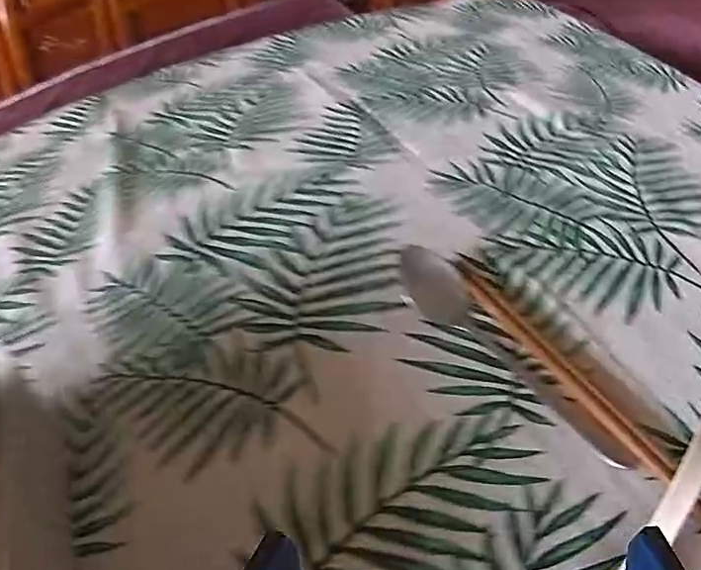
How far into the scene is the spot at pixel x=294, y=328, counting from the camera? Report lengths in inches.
11.1 inches
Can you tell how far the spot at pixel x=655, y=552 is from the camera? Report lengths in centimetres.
9.5 centimetres
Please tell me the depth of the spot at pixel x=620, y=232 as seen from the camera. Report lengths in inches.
12.2 inches
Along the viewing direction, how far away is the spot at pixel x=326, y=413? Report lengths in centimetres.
24.3 centimetres
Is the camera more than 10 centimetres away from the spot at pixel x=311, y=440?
Yes
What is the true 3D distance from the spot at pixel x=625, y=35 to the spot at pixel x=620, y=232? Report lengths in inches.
27.1 inches
